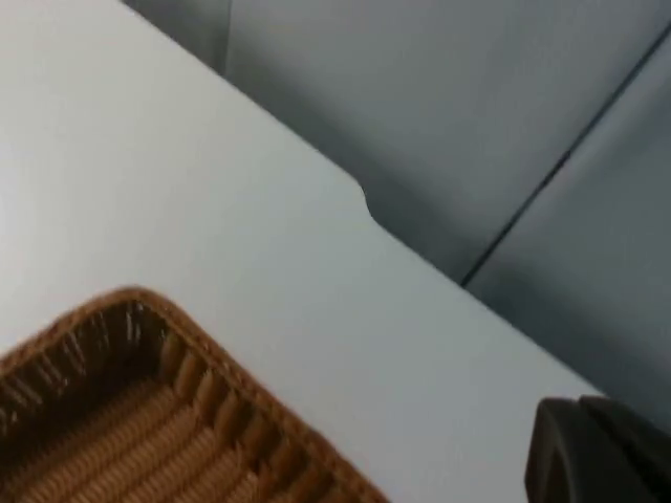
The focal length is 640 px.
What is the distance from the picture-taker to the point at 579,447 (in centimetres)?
9.8

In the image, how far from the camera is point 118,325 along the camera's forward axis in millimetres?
477

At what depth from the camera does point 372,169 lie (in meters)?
0.691

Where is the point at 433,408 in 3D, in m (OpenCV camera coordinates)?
(0.084, 0.117, 0.542)

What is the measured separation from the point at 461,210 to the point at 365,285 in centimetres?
12.8

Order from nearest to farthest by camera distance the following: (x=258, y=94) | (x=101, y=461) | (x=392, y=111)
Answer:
(x=101, y=461)
(x=392, y=111)
(x=258, y=94)

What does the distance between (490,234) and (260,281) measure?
0.229 metres

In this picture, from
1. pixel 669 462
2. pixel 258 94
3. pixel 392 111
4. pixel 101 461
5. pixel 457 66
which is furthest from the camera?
pixel 258 94

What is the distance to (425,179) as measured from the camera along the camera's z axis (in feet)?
2.110

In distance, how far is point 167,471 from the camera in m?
0.455

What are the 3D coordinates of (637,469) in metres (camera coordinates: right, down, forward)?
(0.044, 0.029, 0.094)

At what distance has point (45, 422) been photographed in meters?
0.455

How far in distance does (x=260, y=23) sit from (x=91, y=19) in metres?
0.186

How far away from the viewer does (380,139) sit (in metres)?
0.658

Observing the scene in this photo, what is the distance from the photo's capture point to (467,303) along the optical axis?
609mm

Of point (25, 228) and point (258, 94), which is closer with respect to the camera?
point (25, 228)

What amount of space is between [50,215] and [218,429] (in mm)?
245

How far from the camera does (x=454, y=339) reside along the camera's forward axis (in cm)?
58.4

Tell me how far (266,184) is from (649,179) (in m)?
0.338

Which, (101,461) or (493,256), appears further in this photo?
(493,256)

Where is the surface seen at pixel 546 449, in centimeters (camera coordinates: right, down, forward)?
(3.6, 3.1, 11.1)

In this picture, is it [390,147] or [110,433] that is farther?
[390,147]

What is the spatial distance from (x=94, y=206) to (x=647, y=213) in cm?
46.2
